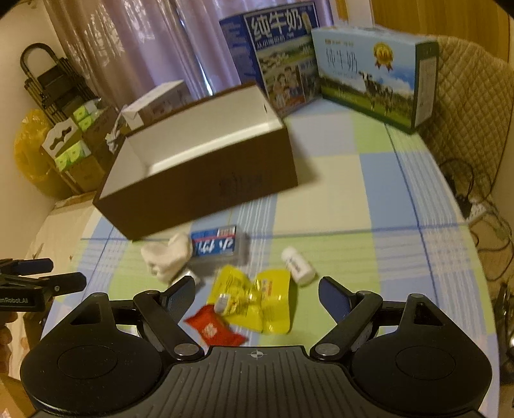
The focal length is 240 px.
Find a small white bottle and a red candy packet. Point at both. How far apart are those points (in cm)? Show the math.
Small white bottle: pixel (302, 272), depth ≈ 27.8 cm
Red candy packet: pixel (213, 330), depth ≈ 25.5 cm
Difference in the image plane ≈ 12.3 cm
Depth difference = 27.8 - 25.5 = 2.3 cm
Total distance = √(difference in the image plane² + depth difference²) = √(12.3² + 2.3²) = 12.5 cm
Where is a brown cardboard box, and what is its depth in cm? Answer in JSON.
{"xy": [220, 153], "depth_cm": 32.1}
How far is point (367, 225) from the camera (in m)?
0.319
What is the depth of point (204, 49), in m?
1.178
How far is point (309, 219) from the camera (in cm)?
35.3
